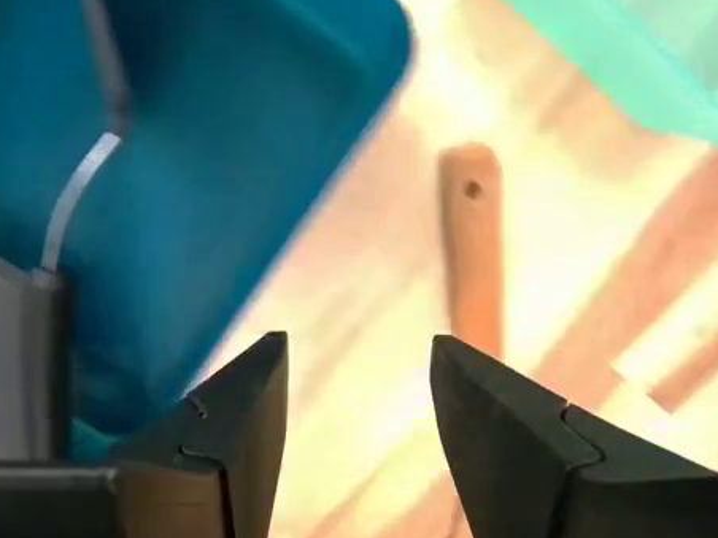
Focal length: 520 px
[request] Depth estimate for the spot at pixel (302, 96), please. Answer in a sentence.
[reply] The z-distance from the camera to the spot at pixel (302, 96) is 9.1 inches.
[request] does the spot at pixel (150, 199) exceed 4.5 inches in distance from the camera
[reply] yes
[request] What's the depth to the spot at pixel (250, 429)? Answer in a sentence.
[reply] The estimated depth of the spot at pixel (250, 429) from the camera is 2.7 inches.
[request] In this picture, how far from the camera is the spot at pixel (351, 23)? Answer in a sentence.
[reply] Measured from the camera, the spot at pixel (351, 23) is 8.6 inches away.
